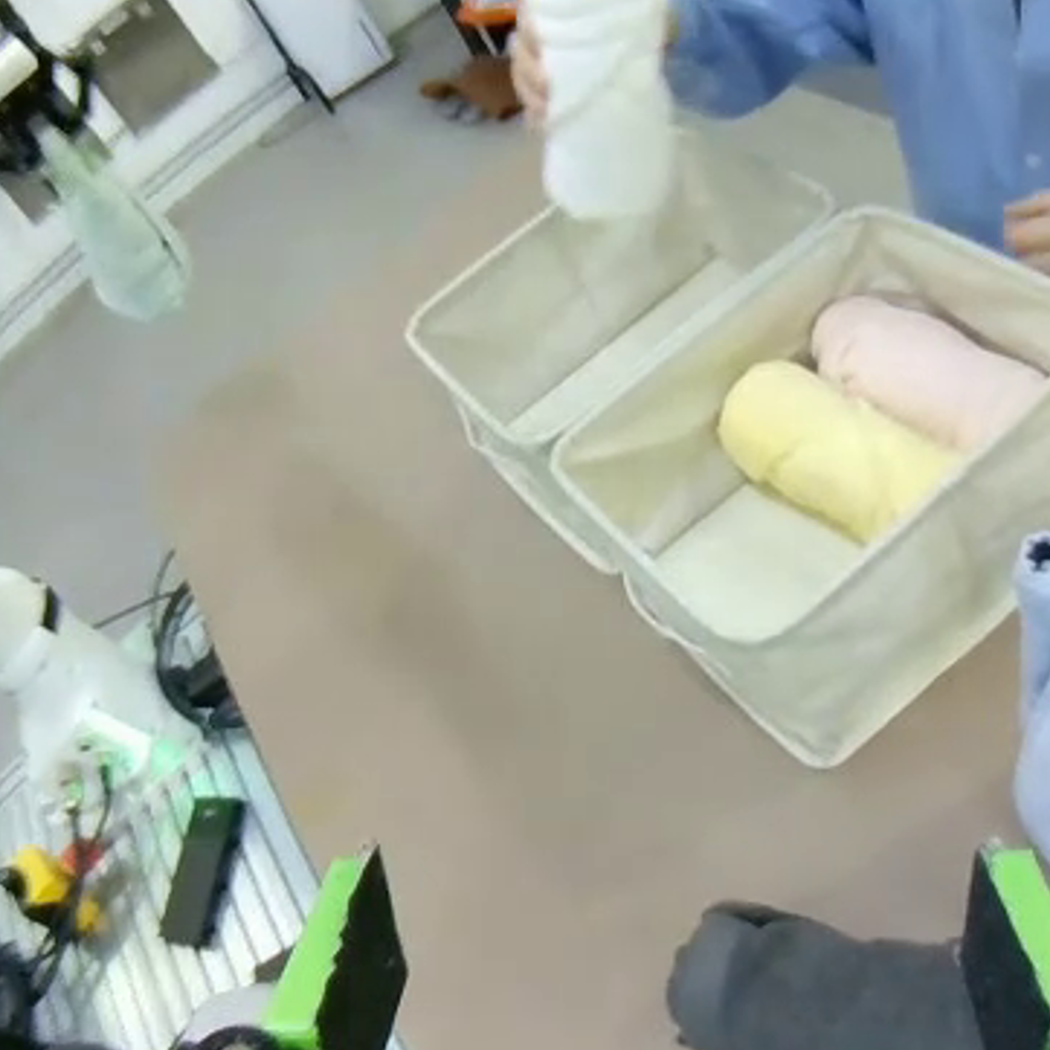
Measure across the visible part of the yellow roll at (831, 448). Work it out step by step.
Real size ≈ 8.0 cm
Opposite edges: (798, 507), (858, 401)
Size in the image = √((858 − 798)² + (507 − 401)²) = 122 px
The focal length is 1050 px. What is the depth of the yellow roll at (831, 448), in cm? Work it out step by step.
Depth = focal length × real size / size in the image = 1050 × 8.0 / 122 = 68.9 cm
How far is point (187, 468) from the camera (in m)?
1.045
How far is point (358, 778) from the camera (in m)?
0.732
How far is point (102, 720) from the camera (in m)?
0.976
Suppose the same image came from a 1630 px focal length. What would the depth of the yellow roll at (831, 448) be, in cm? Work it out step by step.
Depth = focal length × real size / size in the image = 1630 × 8.0 / 122 = 106.9 cm
